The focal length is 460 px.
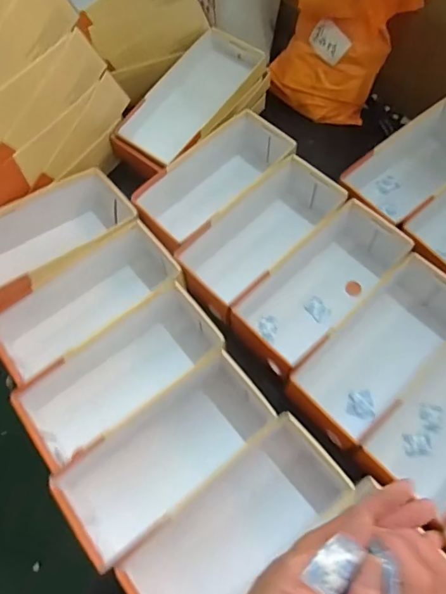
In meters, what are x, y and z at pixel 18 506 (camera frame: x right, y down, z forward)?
(-0.588, 0.603, 1.317)

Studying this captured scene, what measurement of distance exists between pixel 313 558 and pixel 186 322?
1.566 ft

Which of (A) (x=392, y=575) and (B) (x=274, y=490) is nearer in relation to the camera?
(A) (x=392, y=575)

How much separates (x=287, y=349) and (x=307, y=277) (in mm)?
137

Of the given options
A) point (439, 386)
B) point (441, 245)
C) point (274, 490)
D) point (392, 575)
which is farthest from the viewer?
point (441, 245)

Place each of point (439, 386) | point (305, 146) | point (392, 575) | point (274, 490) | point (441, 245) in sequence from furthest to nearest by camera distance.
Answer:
point (305, 146) > point (441, 245) > point (439, 386) > point (274, 490) > point (392, 575)

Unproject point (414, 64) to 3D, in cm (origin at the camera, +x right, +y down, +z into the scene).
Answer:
(35.2, -42.8, 84.3)

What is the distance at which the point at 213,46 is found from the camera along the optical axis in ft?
2.837

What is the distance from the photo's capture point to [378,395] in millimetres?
692

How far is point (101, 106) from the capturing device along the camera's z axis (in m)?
0.749

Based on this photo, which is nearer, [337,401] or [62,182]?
[337,401]

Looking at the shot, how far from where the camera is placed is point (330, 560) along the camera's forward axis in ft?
0.984

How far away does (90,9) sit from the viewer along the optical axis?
2.455 feet

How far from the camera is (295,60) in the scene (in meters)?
0.889

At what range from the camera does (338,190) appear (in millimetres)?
751

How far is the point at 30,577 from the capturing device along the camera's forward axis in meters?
1.252

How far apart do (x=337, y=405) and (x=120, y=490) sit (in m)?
0.336

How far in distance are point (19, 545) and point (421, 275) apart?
1.279 meters

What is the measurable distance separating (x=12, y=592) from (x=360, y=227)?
131.3 centimetres

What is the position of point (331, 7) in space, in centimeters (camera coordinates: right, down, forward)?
(18.8, -50.1, 79.1)

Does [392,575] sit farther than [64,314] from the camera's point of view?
No

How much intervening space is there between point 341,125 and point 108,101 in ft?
1.503

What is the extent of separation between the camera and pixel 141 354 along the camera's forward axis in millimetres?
737
